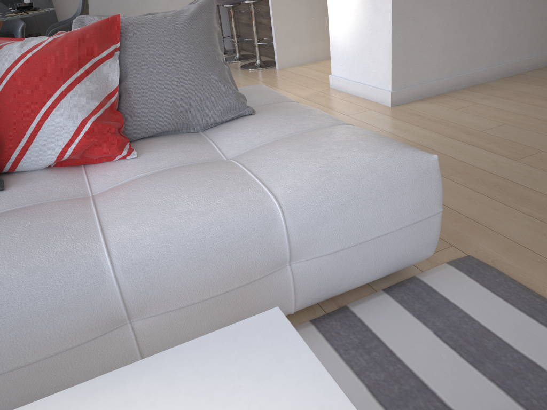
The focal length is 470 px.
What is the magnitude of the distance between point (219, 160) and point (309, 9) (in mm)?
3502

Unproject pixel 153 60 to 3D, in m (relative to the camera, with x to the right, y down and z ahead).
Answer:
(-0.40, -0.48, 1.57)

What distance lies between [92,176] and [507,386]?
124 cm

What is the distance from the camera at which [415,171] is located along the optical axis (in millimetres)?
1292

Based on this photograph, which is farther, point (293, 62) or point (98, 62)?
point (293, 62)

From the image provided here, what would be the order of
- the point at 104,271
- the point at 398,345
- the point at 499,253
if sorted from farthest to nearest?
the point at 499,253 → the point at 398,345 → the point at 104,271

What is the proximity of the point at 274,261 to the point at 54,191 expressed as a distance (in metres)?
0.67

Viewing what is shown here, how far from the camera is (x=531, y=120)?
8.54 feet

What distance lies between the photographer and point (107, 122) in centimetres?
146

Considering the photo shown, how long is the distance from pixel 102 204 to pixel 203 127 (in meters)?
0.58

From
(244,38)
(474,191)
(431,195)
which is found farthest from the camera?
(244,38)

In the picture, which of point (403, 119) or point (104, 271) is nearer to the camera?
point (104, 271)

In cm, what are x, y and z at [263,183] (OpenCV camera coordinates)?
(-3, -6, 124)

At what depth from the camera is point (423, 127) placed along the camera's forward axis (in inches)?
106

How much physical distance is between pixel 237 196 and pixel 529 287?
2.97 ft

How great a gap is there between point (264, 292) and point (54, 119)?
0.82 m

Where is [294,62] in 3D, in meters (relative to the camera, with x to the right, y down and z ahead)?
(0.20, -1.39, 4.62)

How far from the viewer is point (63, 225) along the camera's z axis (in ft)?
3.71

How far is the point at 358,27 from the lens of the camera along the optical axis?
3.21m

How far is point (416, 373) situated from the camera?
3.75ft

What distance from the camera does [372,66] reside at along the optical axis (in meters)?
3.19

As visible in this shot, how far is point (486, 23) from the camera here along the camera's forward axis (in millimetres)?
3197

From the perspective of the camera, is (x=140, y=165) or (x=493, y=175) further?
(x=493, y=175)
